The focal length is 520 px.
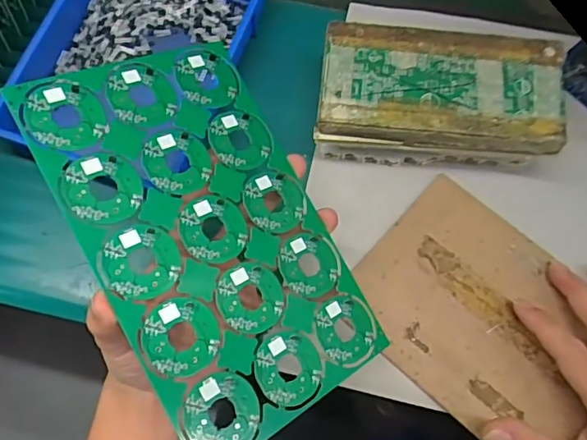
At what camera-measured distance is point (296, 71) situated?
17.46 inches

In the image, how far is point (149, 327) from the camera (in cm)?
25.8

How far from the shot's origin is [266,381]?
275 millimetres

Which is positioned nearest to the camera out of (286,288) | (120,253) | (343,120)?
(120,253)

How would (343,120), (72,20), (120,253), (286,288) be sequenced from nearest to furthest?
(120,253) < (286,288) < (343,120) < (72,20)

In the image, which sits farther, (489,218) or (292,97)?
(292,97)

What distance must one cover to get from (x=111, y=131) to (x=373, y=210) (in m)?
0.20

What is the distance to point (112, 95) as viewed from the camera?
0.29m

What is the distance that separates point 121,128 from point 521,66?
268 mm

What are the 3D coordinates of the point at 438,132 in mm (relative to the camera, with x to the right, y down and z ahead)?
(97, -58, 348)

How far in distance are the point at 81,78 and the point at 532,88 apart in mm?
286

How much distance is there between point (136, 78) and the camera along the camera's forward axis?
298 mm

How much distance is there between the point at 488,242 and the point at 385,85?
0.444 feet

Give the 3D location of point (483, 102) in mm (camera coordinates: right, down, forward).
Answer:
(129, -80, 354)

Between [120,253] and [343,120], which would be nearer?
[120,253]

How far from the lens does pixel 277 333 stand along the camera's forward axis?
0.940 feet

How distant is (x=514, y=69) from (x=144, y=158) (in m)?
0.26

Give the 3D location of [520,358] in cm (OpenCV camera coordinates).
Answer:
(15.6, 9.5, 35.7)

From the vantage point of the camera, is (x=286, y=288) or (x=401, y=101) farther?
(x=401, y=101)

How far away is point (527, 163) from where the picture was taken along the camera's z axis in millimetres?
394

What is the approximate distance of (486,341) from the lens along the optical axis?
0.36 m

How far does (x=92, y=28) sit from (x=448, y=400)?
1.309 ft

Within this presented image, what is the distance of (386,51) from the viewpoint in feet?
1.20
